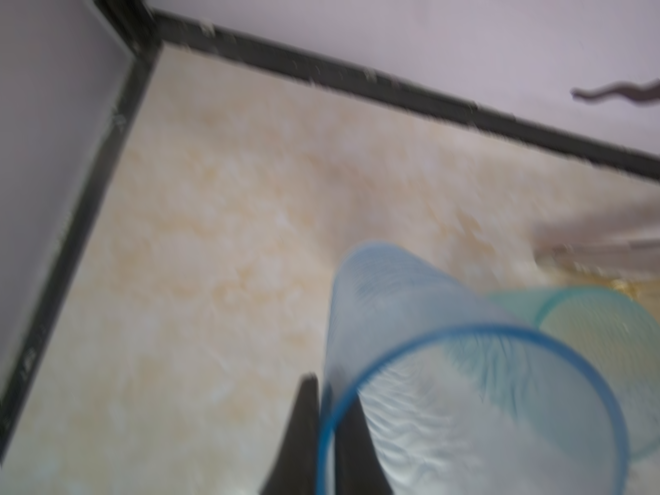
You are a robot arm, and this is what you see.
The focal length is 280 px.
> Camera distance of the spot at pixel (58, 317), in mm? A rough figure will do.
237 millimeters
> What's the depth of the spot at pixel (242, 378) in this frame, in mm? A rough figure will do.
243 millimeters
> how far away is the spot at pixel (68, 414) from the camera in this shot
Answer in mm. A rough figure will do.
230 millimeters
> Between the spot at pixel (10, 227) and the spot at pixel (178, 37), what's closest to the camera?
the spot at pixel (10, 227)
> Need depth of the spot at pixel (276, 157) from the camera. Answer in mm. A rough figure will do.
266 millimeters
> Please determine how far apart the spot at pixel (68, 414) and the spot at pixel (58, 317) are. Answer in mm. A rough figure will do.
75 millimeters
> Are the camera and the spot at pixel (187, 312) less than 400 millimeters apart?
yes
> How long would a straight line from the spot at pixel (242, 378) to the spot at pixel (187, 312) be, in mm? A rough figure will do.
73 millimeters
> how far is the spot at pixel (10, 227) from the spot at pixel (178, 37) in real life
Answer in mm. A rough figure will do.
238 millimeters
